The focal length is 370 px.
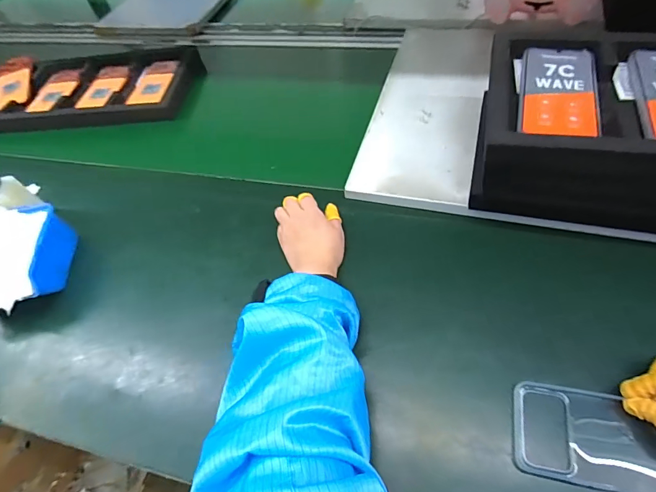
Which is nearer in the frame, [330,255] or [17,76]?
[330,255]

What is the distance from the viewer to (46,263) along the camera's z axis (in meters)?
0.511

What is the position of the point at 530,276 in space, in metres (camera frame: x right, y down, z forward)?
(0.243, 0.036, 0.433)

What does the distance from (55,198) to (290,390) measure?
55.9 cm

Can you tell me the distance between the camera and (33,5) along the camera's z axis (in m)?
1.880

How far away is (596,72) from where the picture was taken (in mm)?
404

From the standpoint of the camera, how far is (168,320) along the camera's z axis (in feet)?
1.605

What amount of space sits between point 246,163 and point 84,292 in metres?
0.297

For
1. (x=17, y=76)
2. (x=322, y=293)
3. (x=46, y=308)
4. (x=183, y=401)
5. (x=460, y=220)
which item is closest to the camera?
(x=322, y=293)

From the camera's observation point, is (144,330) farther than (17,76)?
No

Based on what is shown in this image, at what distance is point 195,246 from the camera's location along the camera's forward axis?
54.2 cm

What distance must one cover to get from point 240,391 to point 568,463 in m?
0.305

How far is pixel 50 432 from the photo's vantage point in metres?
0.431

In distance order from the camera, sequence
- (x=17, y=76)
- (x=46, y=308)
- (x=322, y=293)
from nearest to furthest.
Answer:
(x=322, y=293), (x=46, y=308), (x=17, y=76)

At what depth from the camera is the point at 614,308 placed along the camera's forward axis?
39.4 cm

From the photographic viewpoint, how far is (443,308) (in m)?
0.434

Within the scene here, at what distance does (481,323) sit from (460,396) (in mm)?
85

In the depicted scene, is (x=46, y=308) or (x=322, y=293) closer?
(x=322, y=293)

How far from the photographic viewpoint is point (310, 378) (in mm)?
301

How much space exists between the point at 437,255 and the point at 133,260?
1.388 ft

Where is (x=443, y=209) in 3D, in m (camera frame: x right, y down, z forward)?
(0.155, -0.049, 0.491)

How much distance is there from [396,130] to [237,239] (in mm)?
295

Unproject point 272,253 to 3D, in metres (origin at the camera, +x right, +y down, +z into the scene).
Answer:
(-0.071, 0.010, 0.499)
